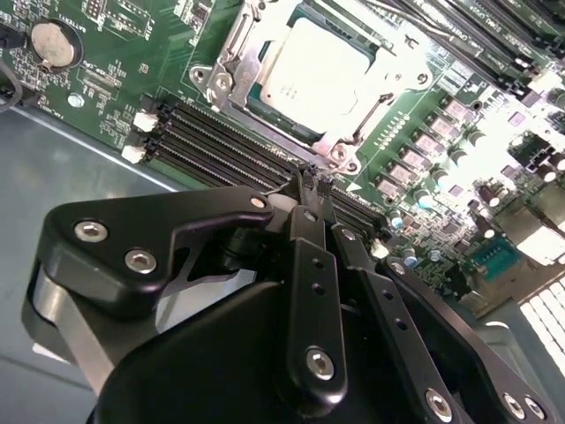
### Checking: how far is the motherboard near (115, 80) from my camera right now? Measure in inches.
That's 7.0 in.

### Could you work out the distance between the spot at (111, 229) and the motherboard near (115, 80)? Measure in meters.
Around 0.133 m.

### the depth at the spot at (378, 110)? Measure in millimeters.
The depth is 172 mm.

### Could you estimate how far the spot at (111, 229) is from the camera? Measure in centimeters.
Depth: 7.6 cm.

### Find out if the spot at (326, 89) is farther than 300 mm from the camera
No

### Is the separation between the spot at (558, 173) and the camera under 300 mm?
Yes

